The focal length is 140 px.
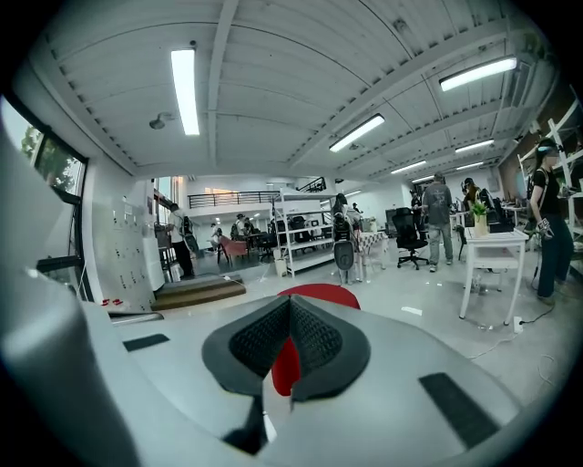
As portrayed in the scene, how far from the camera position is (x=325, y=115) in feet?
5.95

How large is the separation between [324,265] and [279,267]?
1.11 meters

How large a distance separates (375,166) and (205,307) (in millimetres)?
5838

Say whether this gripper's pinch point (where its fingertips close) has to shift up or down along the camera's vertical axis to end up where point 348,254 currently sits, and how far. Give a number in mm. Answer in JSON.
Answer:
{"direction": "down", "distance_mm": 302}

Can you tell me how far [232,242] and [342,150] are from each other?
3.65 metres

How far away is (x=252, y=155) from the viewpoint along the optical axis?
2801 mm

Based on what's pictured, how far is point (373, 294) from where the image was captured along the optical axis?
64.87 inches

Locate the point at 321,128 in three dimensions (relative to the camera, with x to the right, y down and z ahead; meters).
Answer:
(0.499, -1.855, 2.104)

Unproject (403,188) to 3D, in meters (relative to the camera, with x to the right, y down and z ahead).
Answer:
(4.290, -1.694, 4.416)

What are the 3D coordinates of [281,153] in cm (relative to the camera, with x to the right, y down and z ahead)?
(-28.2, -180.2, 292.6)

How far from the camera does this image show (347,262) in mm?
2005

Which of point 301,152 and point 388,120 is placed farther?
point 301,152

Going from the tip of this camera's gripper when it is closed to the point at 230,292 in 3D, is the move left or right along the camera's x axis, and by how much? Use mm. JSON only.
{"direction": "left", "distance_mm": 1083}

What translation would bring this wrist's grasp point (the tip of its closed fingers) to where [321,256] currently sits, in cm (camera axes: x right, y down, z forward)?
(70.6, 57.6, 327.3)

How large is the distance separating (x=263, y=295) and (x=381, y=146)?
4244mm

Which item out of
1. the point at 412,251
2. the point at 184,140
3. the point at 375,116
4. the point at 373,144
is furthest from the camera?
the point at 373,144

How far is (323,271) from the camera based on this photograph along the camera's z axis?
2869 millimetres

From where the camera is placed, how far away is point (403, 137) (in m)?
2.27

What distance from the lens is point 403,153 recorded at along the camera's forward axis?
3.07 meters

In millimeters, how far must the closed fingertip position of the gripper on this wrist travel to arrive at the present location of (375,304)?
1857

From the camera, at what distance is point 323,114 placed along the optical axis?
179.2 centimetres

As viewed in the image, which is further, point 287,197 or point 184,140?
point 287,197

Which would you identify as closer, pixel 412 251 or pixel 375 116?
pixel 375 116

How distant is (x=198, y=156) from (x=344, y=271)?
3.57m

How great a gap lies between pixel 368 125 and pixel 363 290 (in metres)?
2.46

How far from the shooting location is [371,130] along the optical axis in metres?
2.21

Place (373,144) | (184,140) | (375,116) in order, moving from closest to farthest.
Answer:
(375,116) < (184,140) < (373,144)
